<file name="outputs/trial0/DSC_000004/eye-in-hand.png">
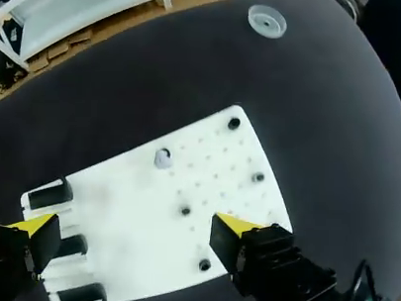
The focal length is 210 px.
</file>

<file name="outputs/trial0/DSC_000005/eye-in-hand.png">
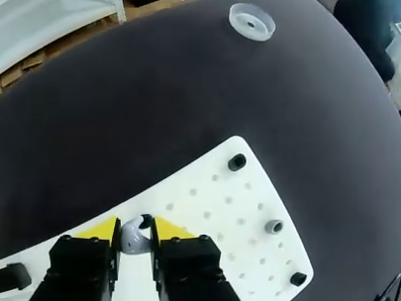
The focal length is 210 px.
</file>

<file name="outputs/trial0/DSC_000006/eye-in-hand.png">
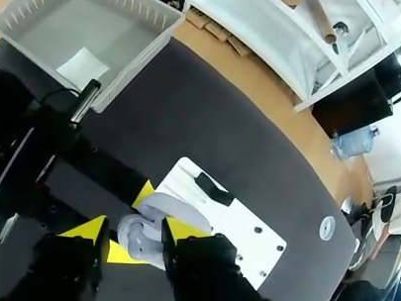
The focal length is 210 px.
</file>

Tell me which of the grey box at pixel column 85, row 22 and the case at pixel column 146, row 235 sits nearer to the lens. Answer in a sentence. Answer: The case is nearer the lens.
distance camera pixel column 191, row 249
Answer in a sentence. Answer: That's 0.083m.
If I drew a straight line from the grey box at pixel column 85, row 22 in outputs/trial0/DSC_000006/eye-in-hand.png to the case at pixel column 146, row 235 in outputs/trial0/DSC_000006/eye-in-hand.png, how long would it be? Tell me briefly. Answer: Best guess: 0.452m.
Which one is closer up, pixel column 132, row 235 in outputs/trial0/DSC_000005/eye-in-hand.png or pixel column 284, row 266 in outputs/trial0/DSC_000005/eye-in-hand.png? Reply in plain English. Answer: Pixel column 132, row 235 in outputs/trial0/DSC_000005/eye-in-hand.png, by the look of it.
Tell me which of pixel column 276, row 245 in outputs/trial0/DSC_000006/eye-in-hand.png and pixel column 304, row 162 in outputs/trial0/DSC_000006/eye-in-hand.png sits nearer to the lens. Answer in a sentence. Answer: Pixel column 276, row 245 in outputs/trial0/DSC_000006/eye-in-hand.png is nearer.
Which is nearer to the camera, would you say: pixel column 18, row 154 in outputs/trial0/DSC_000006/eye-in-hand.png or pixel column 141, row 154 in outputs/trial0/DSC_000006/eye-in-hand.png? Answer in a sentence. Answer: Pixel column 18, row 154 in outputs/trial0/DSC_000006/eye-in-hand.png is closest.
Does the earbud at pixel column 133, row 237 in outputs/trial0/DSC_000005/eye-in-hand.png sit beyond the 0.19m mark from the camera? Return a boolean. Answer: false
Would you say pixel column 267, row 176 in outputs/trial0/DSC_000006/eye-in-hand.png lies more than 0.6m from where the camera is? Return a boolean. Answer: false
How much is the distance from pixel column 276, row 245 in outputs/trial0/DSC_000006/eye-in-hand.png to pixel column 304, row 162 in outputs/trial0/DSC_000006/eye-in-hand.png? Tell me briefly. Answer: approx 0.193m
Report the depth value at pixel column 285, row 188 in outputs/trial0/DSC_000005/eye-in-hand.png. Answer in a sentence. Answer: Pixel column 285, row 188 in outputs/trial0/DSC_000005/eye-in-hand.png sits about 0.176m away.
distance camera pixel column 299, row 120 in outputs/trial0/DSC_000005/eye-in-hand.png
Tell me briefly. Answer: Somewhere near 0.200m.
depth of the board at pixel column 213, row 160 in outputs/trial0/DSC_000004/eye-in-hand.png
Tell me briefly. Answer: Around 0.218m.
